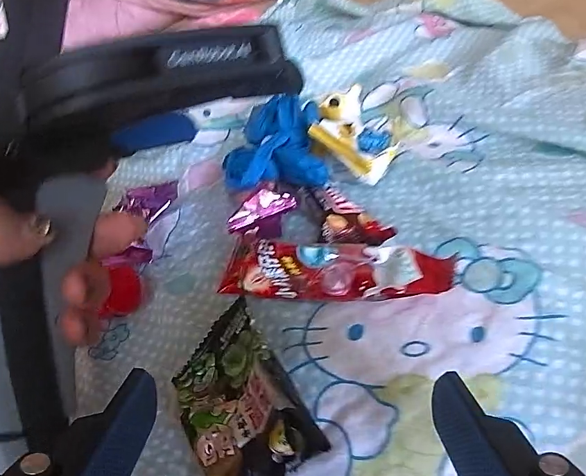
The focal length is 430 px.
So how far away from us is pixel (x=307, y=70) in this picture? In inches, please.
It's about 12.3 inches away.
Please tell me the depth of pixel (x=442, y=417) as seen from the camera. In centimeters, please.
About 10.4 centimeters.
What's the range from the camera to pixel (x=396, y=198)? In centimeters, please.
Depth: 21.2 centimeters.
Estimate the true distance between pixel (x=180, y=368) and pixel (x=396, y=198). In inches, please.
Approximately 5.3 inches.
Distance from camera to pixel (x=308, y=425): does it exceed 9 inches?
No
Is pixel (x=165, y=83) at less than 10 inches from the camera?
Yes
